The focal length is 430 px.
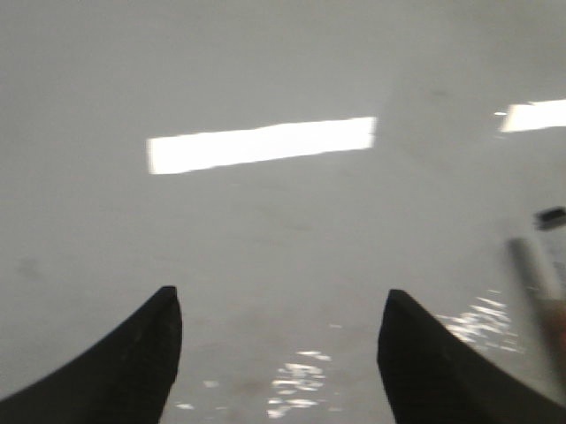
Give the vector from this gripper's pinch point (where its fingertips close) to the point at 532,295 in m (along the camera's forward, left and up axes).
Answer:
(0.104, -0.125, -0.018)

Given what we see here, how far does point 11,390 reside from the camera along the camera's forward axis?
6.20 inches

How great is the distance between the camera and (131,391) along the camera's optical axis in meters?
0.072

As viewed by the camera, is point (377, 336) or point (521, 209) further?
point (521, 209)

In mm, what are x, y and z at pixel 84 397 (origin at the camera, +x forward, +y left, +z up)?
(65, 29, -30)

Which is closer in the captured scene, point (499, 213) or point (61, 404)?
point (61, 404)

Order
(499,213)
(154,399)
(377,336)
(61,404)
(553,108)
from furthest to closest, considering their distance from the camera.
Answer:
1. (553,108)
2. (499,213)
3. (377,336)
4. (154,399)
5. (61,404)

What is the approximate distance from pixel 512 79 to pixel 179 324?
260 mm

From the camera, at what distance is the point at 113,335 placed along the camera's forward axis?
3.39 inches

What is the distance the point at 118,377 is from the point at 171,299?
0.033m

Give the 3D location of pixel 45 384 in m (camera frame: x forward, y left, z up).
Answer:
(0.069, 0.037, -0.030)

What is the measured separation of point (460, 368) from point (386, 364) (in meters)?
0.028

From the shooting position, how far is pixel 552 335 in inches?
8.53

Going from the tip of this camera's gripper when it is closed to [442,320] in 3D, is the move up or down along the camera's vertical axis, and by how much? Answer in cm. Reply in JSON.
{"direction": "down", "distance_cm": 2.5}

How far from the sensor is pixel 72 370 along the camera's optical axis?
0.073m

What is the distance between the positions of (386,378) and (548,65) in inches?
10.67

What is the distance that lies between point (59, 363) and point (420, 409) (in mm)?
139

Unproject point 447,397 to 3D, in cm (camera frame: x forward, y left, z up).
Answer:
(7.3, -2.7, -3.4)

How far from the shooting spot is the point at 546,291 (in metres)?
0.224

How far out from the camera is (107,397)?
0.066 meters

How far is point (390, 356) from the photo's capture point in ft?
0.330

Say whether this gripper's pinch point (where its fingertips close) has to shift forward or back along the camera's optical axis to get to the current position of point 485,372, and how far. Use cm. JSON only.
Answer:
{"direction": "back", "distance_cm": 3.9}

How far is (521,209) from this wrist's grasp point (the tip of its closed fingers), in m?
0.178

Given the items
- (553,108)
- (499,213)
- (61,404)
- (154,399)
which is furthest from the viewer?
(553,108)

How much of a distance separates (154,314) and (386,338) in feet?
0.176

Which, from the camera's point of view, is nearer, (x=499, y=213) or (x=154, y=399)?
(x=154, y=399)

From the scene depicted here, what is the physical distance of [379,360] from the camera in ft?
0.362
